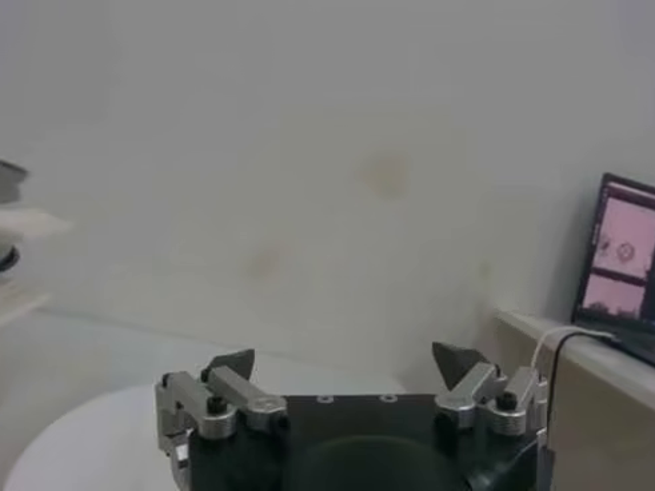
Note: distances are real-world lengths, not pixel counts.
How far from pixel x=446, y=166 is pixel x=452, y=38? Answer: 0.193 metres.
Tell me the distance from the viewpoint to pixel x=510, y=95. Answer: 0.705 metres.
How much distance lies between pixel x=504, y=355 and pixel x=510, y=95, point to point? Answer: 0.439 metres.
